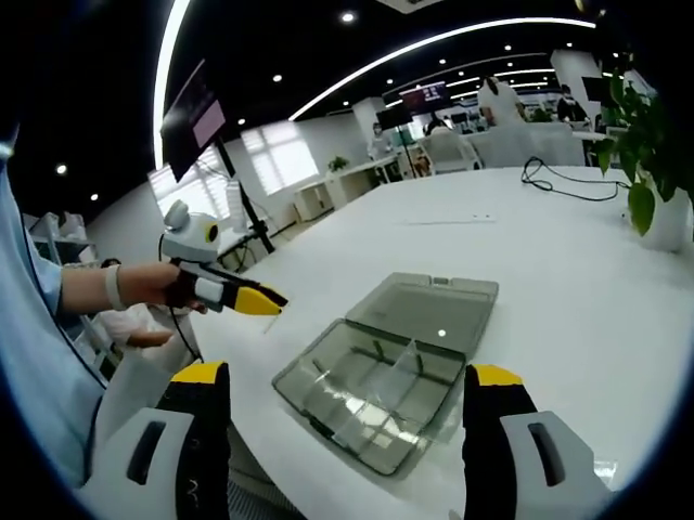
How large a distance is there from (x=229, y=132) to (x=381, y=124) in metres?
3.321

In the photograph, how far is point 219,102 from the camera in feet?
1.817

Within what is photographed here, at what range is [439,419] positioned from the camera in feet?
0.437

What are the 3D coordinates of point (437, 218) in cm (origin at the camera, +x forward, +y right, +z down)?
(55.1, 23.0, -12.0)

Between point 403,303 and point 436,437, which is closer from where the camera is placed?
point 436,437

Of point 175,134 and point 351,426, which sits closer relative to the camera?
point 351,426

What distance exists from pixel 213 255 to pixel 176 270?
5.9cm

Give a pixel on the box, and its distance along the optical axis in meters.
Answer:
[386, 401], 0.180 meters

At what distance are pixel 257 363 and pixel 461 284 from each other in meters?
0.320

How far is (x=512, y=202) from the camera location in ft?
1.534

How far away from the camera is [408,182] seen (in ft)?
3.610

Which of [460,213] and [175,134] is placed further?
[175,134]

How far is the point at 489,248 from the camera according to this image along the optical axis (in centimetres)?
35.0

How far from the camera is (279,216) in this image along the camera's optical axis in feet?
16.199

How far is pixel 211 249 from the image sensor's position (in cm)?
26.3

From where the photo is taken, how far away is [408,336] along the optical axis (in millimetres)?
231

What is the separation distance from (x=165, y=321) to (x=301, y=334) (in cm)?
130.6

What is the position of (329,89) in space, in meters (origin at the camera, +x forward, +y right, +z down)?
(3.792, -0.399, -3.704)
